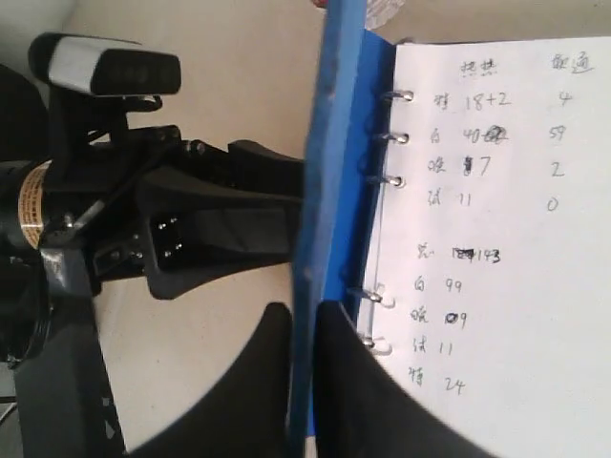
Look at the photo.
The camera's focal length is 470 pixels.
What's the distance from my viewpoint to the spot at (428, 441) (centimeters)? About 6.1cm from the camera.
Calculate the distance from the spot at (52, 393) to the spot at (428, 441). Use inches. I'd say 20.2in.
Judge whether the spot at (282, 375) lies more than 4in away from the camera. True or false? false
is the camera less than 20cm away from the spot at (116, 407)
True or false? false
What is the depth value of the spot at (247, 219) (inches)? Somewhere near 7.7in.
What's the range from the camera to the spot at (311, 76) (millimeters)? Maybe 359mm.
